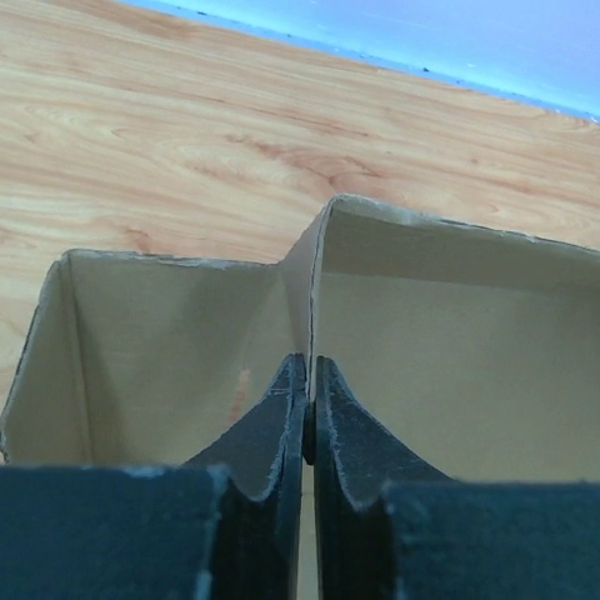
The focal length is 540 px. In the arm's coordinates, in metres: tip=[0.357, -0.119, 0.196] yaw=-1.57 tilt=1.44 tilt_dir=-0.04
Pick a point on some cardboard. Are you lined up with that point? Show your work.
Cardboard: at (461, 313)
Going straight down, the gripper lands at: (230, 499)
Offset right in the image ~ 0.053 m
Offset up in the image ~ 0.028 m
Image right, in the arm's axes = (cos(yaw), sin(yaw)) = (cos(-1.57), sin(-1.57)) = (0.001, -1.000)
Image up, in the arm's axes = (-sin(yaw), cos(yaw)) = (1.000, 0.001)
Move = offset right * image right + offset up * image up = 0.053 * (0.001, -1.000) + 0.028 * (1.000, 0.001) = (0.028, -0.053) m
New position = tip + move = (0.357, -0.119) + (0.028, -0.053) = (0.385, -0.172) m
Length of the move = sqrt(0.028**2 + (-0.053)**2) = 0.060 m
Lined up (within 0.02 m)? 0.060 >= 0.02, so no
